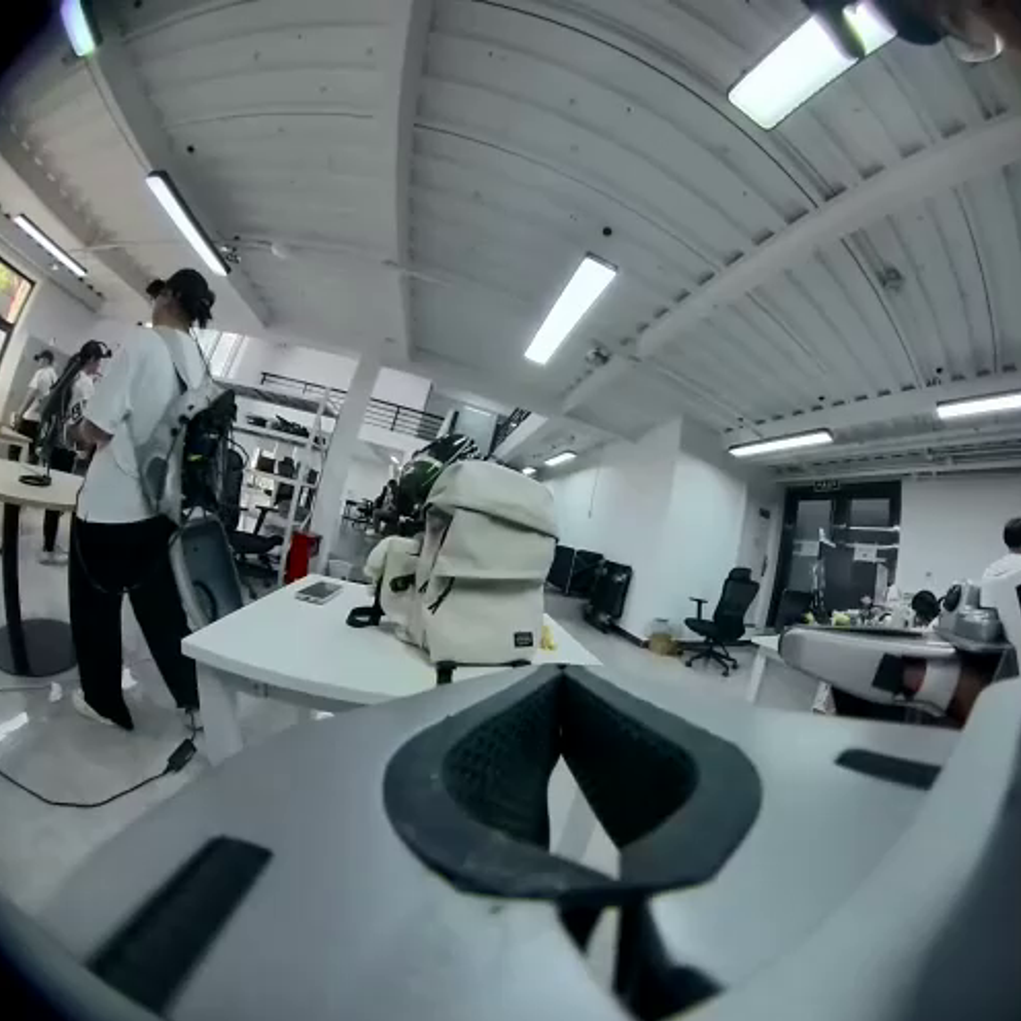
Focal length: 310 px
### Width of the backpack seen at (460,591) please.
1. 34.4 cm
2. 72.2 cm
1

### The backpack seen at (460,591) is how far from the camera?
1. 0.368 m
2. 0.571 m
2

